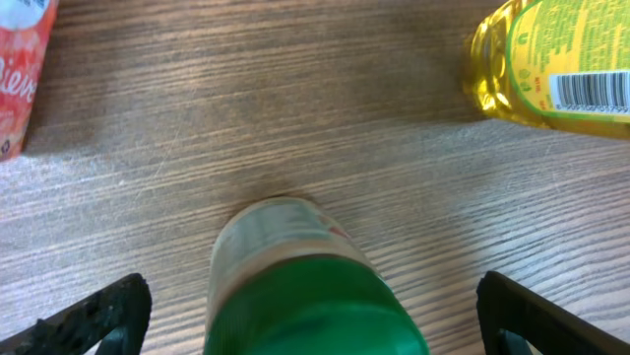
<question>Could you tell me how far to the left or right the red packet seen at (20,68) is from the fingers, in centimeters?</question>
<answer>9.4 centimeters to the left</answer>
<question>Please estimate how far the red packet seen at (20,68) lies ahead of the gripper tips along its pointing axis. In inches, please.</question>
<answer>Roughly 1.4 inches</answer>
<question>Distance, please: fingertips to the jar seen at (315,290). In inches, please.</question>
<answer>Roughly 0.5 inches</answer>
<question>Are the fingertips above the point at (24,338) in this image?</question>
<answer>Yes</answer>
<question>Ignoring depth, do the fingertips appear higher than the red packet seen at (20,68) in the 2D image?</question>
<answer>No</answer>
